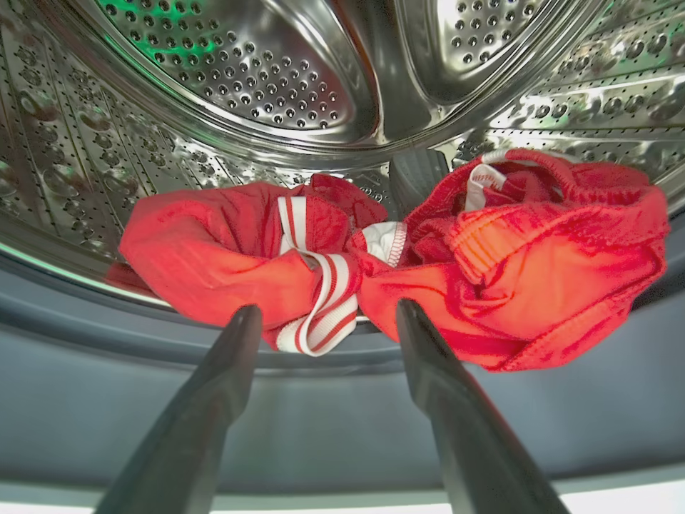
Q1. Relative to the camera, is the point at (x=556, y=52) farther off than the point at (x=592, y=442)? (yes/no)
A1. yes

Q2. Does the point at (x=420, y=110) or the point at (x=63, y=324) sit farther from the camera? Reply in plain English.
A2. Of the point at (x=420, y=110) and the point at (x=63, y=324), the camera is farther from the point at (x=420, y=110).

Q3. So how far away from us is the point at (x=357, y=424) in this picture? Reply in plain English.
A3. From where the picture was taken, the point at (x=357, y=424) is about 14.3 centimeters away.

Q4. how far away is the point at (x=580, y=448) from the camera in this shot
Reply in plain English.
A4. The distance between the camera and the point at (x=580, y=448) comes out to 11.7 centimeters.

Q5. The point at (x=85, y=329) is how far from the camera? Reply in plain English.
A5. In camera coordinates, the point at (x=85, y=329) has a depth of 13.9 centimeters.

